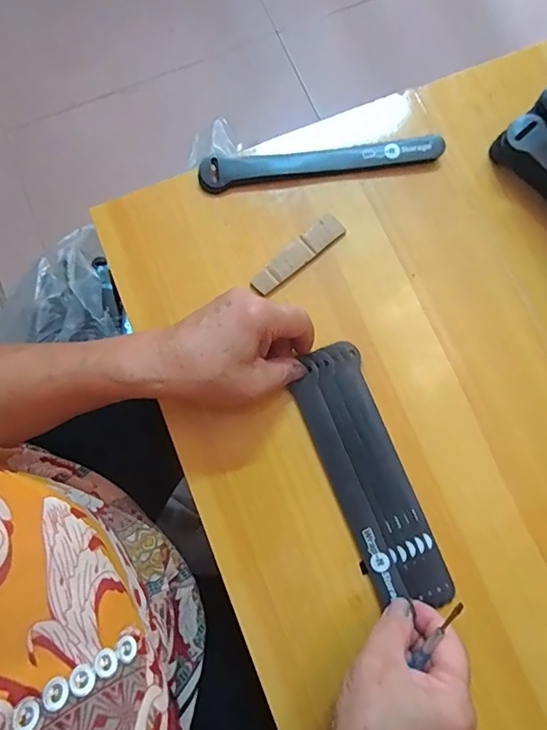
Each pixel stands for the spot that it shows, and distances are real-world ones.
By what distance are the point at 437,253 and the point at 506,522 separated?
0.212 metres

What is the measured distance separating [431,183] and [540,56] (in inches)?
6.05

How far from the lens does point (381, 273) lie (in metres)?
0.387

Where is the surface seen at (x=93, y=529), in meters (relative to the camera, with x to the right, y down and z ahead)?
(-0.099, 0.090, 0.261)

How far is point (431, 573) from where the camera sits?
337 mm

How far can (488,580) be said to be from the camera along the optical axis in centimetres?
34.1

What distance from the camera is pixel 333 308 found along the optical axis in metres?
0.379

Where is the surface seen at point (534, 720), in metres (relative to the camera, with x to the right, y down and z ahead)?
(0.181, 0.246, 0.330)

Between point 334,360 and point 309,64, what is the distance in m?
0.962

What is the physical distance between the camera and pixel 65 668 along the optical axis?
0.692ft

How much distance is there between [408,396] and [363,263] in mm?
114

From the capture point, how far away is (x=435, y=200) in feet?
1.298

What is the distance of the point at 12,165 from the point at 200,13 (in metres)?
0.528

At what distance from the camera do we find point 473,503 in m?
0.344

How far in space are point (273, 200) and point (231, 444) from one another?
0.204 m

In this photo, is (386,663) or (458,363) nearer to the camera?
(386,663)

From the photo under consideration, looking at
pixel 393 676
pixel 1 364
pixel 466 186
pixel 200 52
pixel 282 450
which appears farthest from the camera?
pixel 200 52

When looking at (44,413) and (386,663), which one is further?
(44,413)

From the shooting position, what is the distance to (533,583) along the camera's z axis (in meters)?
0.343

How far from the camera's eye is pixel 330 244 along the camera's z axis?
0.386 m

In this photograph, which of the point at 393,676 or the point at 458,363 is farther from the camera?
the point at 458,363

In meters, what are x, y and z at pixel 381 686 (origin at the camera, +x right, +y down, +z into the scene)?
(0.061, 0.181, 0.268)

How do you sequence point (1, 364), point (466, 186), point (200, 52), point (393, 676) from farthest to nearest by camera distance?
point (200, 52) → point (466, 186) → point (1, 364) → point (393, 676)
